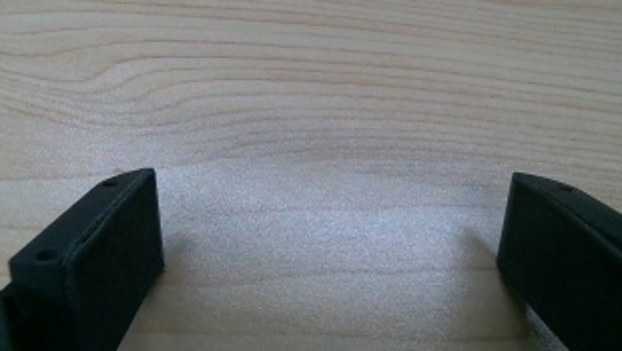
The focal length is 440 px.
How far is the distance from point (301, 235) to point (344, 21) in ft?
0.239

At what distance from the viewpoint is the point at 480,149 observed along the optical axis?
118mm

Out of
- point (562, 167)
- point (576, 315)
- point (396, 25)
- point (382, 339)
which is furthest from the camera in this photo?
point (396, 25)

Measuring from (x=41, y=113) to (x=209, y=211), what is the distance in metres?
0.058

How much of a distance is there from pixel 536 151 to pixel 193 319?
97 millimetres

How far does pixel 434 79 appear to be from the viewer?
0.422 ft

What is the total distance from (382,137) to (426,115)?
0.049 ft

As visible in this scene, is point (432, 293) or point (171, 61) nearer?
point (432, 293)

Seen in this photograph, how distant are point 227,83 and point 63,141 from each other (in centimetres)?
4.7

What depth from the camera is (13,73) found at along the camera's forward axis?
12.4 cm

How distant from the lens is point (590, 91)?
0.423 feet

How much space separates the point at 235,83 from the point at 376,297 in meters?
0.070

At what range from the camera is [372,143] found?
4.63 inches

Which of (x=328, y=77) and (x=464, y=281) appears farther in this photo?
(x=328, y=77)

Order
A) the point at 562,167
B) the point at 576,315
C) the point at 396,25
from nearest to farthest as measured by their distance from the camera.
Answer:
the point at 576,315, the point at 562,167, the point at 396,25

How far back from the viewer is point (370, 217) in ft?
0.354

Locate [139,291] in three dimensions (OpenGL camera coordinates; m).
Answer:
(-0.030, -0.021, -0.076)

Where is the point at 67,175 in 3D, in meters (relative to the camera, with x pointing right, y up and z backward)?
(-0.063, 0.000, -0.109)

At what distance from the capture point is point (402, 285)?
0.329 ft

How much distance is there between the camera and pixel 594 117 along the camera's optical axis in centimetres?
12.4

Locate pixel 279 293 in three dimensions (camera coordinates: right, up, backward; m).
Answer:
(-0.007, -0.026, -0.098)

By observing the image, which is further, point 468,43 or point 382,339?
point 468,43

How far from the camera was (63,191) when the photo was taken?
0.107 metres
